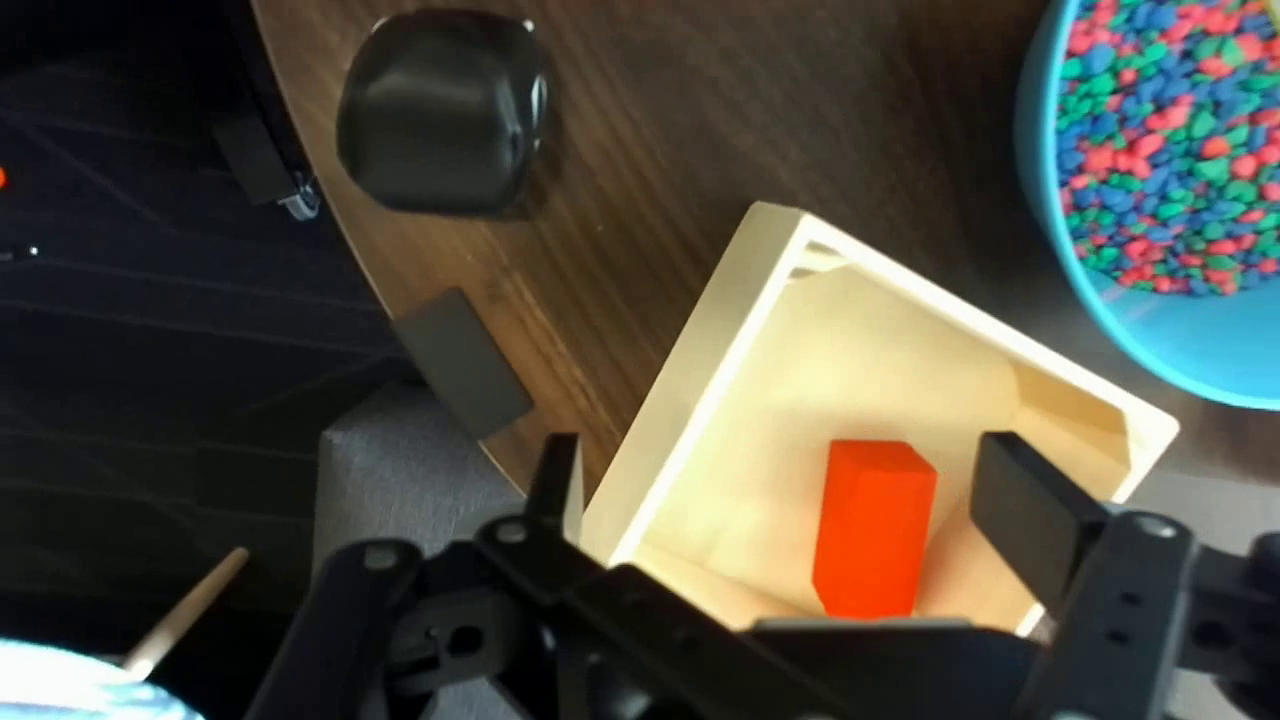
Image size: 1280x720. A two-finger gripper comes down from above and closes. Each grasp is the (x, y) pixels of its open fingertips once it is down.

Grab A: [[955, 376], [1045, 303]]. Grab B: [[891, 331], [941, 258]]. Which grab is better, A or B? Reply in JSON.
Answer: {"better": "B", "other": "blocked"}

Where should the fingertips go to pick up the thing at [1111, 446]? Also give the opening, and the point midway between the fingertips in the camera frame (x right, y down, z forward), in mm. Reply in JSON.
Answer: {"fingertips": [[880, 370], [939, 207]], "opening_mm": 52, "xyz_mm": [81, -23, 226]}

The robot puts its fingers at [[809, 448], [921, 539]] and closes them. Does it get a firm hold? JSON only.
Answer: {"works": false, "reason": "blocked"}

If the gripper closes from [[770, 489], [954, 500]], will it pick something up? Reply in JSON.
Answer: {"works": false, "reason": "blocked"}

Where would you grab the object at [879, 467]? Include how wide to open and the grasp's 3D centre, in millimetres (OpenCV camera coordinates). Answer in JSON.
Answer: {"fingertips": [[794, 601], [920, 424]], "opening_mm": 81, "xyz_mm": [77, 55, 269]}

